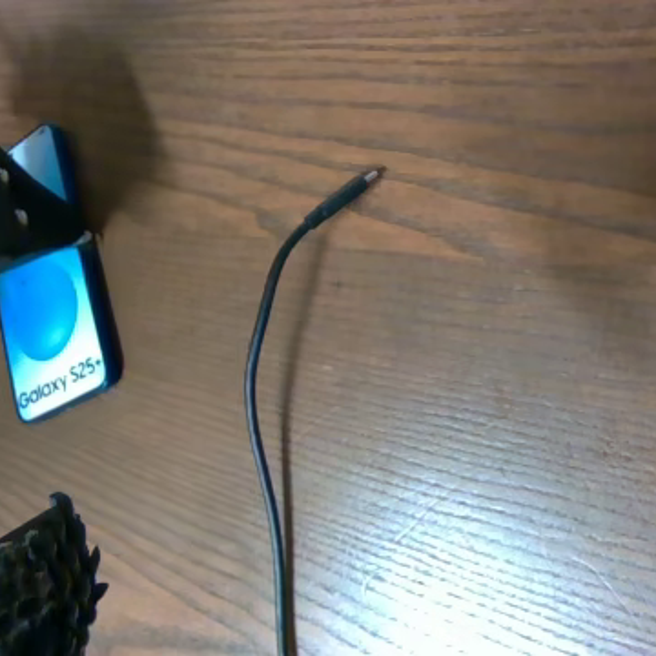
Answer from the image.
From the end effector fingertips to the phone it is 26.8 centimetres.
